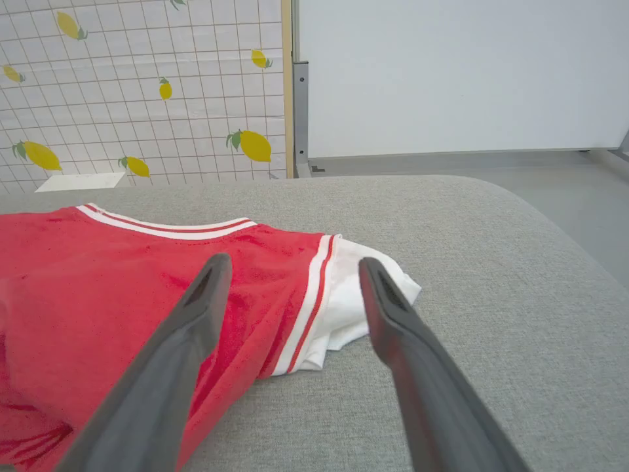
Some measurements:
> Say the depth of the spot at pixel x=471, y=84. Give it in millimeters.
That's 1004 mm.
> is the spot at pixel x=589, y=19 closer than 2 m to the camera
Yes
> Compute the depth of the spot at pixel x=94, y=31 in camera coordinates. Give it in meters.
Roughly 0.642 m.
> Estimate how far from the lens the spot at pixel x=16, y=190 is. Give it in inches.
Somewhere near 33.5 in.
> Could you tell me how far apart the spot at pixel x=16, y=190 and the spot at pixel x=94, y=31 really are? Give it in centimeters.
It's about 55.2 cm.
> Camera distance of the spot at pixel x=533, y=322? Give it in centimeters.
Estimated at 24.1 cm.
